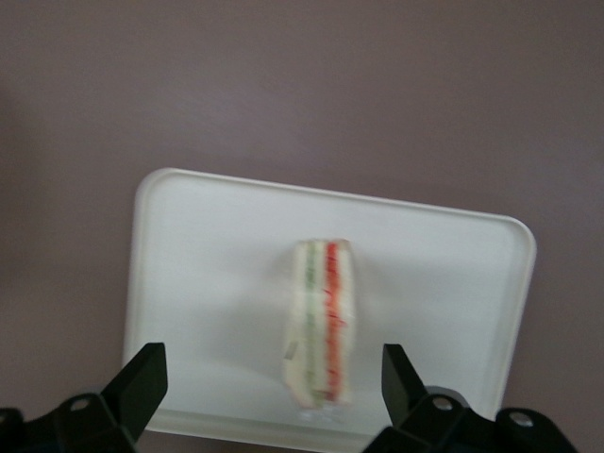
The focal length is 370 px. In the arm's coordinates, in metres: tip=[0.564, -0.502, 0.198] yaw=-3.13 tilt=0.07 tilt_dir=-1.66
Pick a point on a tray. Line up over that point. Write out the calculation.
Tray: pixel (444, 273)
Going straight down, the gripper lands at: (289, 265)
Error right in the picture: about 0.151 m
Error up in the picture: about -0.010 m
Picture right, in the arm's axes = (cos(yaw), sin(yaw)) = (cos(-3.13), sin(-3.13)) = (-1.000, -0.012)
Picture up, in the arm's axes = (-sin(yaw), cos(yaw)) = (0.012, -1.000)
Move = error right * picture right + error up * picture up = 0.151 * (-1.000, -0.012) + (-0.010) * (0.012, -1.000) = (-0.151, 0.008) m
Target = tip + move = (0.564, -0.502) + (-0.151, 0.008) = (0.413, -0.494) m
Distance to move = sqrt((-0.151)^2 + 0.008^2) = 0.151 m
Lined up before the move (within 0.02 m)? 0.151 >= 0.02, so no
